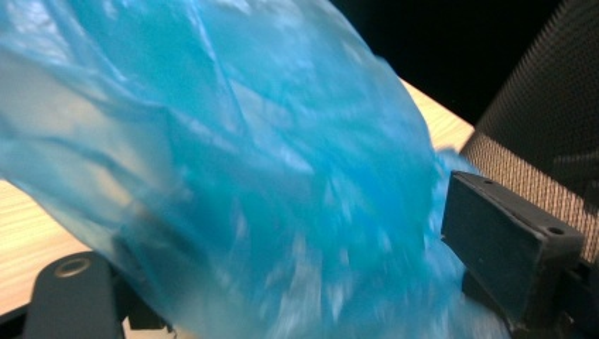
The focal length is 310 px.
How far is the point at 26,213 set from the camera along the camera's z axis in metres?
0.25

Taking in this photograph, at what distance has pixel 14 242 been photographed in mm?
231

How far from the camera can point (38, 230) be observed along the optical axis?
24.2cm

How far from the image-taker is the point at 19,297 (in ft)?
0.68

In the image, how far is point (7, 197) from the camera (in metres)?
0.26
